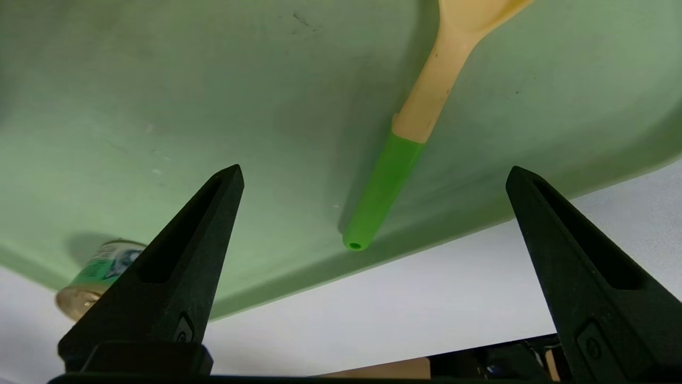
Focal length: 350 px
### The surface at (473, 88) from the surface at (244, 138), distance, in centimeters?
9.6 cm

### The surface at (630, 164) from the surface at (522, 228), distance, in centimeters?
6.6 cm

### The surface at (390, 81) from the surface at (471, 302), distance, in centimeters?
15.9 cm

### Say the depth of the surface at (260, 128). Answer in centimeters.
14.8 cm

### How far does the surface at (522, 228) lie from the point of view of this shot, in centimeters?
10.6 cm

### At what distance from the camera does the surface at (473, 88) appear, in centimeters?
12.4 cm

